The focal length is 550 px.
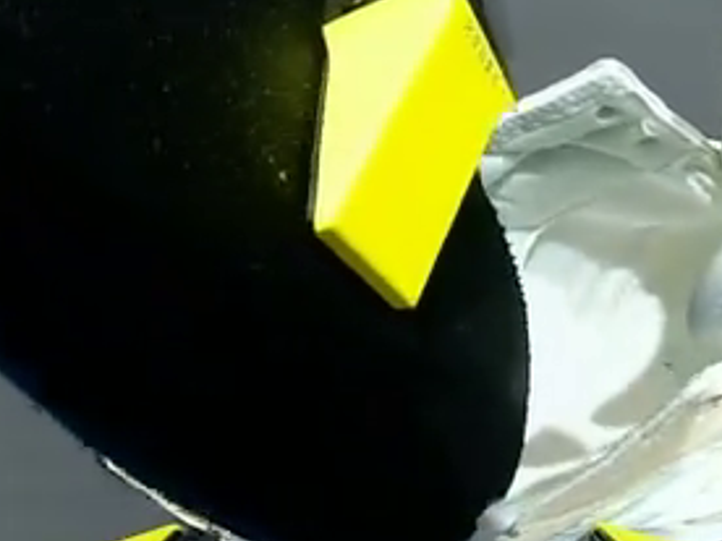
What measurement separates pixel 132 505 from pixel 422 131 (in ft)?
0.578

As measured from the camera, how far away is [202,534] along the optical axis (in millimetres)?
171

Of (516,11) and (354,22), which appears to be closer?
(354,22)

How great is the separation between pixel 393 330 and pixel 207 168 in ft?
0.107

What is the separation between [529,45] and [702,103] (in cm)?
10.5

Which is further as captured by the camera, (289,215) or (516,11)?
(516,11)

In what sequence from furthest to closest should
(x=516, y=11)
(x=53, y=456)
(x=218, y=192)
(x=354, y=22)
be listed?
(x=516, y=11), (x=53, y=456), (x=354, y=22), (x=218, y=192)

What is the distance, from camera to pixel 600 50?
28.8cm

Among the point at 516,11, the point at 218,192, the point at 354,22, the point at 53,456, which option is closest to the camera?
the point at 218,192

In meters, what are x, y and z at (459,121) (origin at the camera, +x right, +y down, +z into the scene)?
(0.013, -0.020, 0.072)

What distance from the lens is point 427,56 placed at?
66mm

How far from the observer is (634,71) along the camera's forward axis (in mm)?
278

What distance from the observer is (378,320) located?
69 millimetres

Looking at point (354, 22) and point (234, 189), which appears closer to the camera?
point (234, 189)

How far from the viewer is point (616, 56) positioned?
0.286m

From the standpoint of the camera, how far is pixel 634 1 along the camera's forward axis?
0.320 meters

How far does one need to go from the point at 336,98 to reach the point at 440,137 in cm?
1.4

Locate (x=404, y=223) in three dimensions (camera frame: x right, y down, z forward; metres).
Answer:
(0.005, -0.006, 0.067)

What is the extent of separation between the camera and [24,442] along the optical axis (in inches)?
7.58

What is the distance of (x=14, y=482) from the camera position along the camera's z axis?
0.184 metres

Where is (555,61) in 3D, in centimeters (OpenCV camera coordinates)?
(10.6, -12.0, 28.2)
